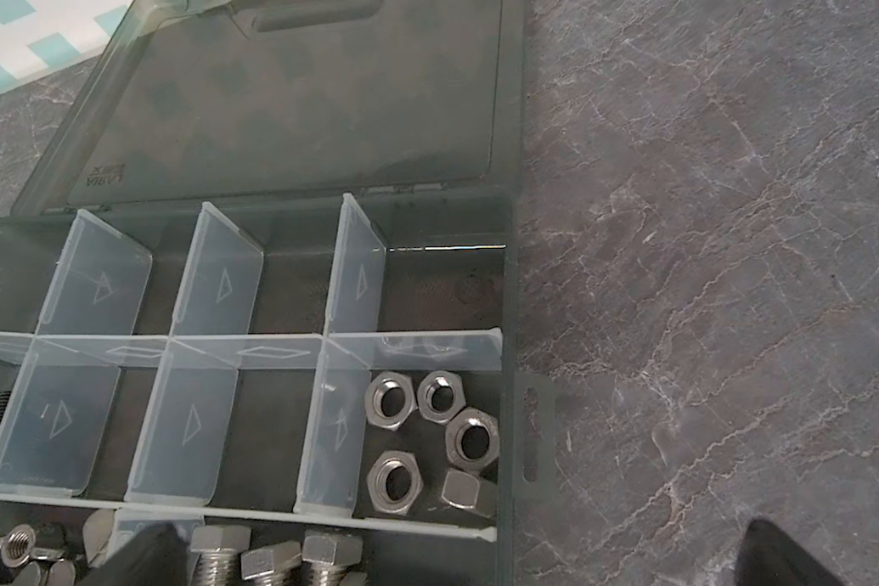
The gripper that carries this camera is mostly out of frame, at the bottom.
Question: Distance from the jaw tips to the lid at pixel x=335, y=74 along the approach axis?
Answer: 31.4 cm

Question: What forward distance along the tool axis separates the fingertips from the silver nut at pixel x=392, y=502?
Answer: 10.8 cm

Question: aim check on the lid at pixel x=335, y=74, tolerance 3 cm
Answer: No

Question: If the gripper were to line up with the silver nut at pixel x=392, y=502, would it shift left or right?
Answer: Left

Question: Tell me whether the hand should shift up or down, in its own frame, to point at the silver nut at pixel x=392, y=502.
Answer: Down

